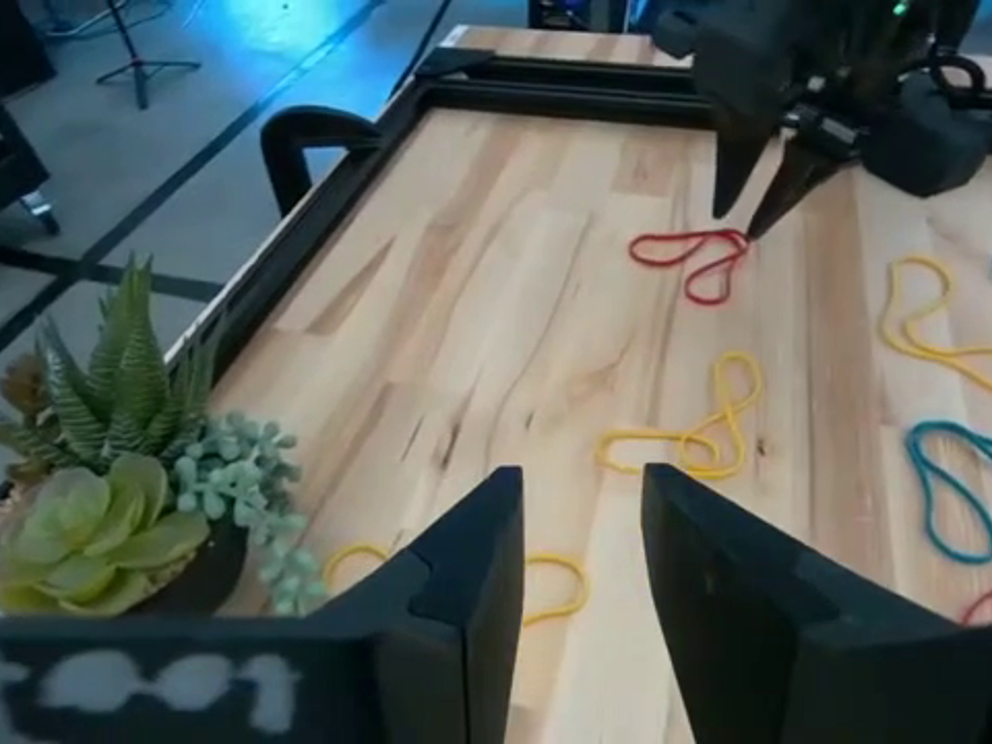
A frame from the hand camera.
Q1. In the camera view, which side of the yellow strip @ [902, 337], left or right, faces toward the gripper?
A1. Left

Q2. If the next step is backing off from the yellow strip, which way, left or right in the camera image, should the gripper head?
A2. Left

